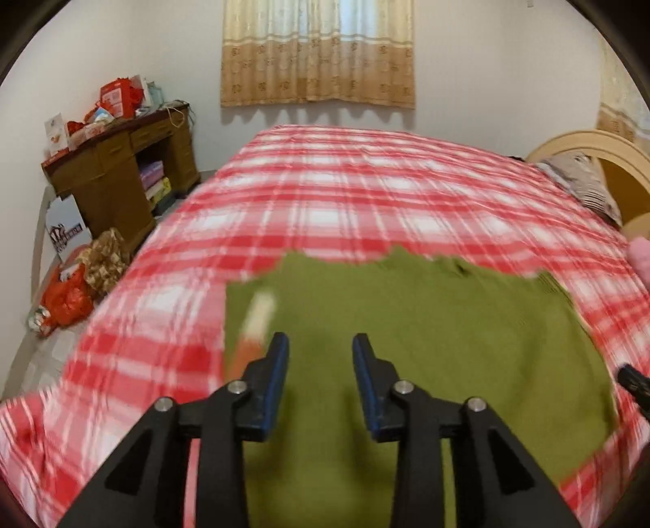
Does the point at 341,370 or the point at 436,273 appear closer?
the point at 341,370

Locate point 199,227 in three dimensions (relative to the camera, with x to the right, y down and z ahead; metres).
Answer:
(-0.175, -0.075, 0.332)

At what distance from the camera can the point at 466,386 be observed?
163mm

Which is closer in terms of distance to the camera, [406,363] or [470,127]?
[406,363]

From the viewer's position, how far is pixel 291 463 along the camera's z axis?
117 mm

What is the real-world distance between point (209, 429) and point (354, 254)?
0.254 meters

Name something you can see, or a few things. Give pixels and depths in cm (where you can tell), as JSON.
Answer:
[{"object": "pillow", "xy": [581, 187]}, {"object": "wooden desk", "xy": [118, 174], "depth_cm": 96.4}, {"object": "red plaid bedspread", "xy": [365, 195], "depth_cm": 42.0}, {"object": "small green knitted sweater", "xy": [427, 337], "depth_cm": 20.0}, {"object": "curtain", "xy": [317, 53]}]

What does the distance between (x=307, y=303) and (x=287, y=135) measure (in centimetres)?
85.9

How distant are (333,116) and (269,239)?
1.861 meters

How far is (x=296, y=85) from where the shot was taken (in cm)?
145.3

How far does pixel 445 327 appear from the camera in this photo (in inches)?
8.24

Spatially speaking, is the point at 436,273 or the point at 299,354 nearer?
the point at 299,354

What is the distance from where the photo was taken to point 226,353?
6.96 inches

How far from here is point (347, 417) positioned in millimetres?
142

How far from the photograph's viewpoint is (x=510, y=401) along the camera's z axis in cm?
14.4

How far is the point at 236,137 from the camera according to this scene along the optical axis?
1.768m

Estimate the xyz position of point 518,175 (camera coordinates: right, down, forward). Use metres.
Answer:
(0.858, -0.441, 0.735)

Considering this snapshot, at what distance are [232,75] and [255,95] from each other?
26.8 centimetres
